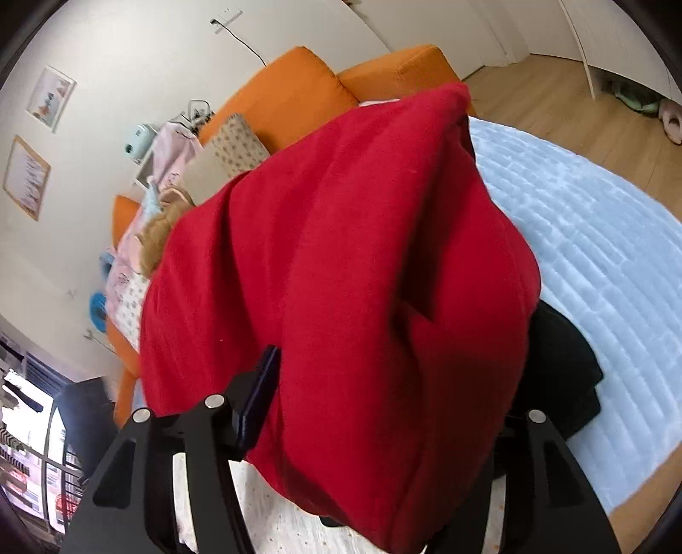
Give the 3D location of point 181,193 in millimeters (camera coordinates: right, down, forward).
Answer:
(-580, -322, 799)

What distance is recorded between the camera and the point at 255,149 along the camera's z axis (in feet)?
2.40

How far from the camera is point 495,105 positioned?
3.237 feet

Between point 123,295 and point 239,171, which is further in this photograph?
point 123,295

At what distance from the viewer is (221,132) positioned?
675 mm

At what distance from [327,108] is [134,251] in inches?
37.27

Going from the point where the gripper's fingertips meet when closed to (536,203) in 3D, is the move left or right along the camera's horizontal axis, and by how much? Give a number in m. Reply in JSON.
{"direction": "right", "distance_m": 0.216}

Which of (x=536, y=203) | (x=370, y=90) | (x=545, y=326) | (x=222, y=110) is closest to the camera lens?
(x=545, y=326)

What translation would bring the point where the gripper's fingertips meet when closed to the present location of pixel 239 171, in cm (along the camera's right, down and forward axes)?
(-31.6, -38.2, 60.0)

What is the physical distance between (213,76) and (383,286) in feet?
4.39

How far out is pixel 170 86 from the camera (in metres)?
0.77

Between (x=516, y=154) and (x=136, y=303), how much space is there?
53.66 inches

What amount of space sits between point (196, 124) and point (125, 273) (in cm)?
80.4

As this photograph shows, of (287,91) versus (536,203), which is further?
(287,91)

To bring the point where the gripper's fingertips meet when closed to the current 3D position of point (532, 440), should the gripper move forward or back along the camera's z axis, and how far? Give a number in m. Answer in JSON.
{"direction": "back", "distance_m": 0.080}

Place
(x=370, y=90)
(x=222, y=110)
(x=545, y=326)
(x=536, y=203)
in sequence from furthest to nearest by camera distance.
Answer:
(x=222, y=110), (x=370, y=90), (x=536, y=203), (x=545, y=326)

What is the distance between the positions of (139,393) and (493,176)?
1827mm

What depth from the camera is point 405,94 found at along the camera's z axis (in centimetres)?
51.3

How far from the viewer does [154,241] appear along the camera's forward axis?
77.6 centimetres

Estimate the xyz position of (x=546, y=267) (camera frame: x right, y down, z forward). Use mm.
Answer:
(193, -13, 188)

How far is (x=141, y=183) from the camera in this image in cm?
90.6

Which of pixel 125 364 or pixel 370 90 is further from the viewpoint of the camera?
pixel 125 364

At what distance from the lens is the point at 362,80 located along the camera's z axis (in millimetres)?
627

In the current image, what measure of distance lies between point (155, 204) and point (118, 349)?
103.4 centimetres

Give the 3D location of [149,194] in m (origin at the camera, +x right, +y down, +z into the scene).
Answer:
(-0.799, -0.367, 0.846)

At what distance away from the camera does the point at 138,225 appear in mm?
878

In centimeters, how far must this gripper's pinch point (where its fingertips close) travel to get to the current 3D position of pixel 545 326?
14.0
